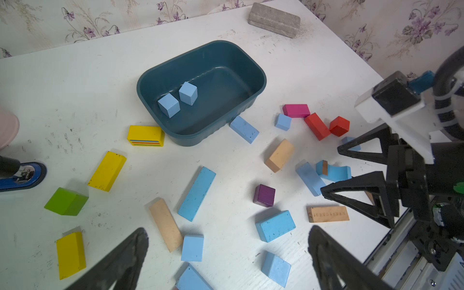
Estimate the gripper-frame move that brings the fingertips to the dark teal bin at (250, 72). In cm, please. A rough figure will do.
5 centimeters to the right, then 5 centimeters up, then 35 centimeters forward
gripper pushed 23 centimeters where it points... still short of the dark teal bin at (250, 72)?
yep
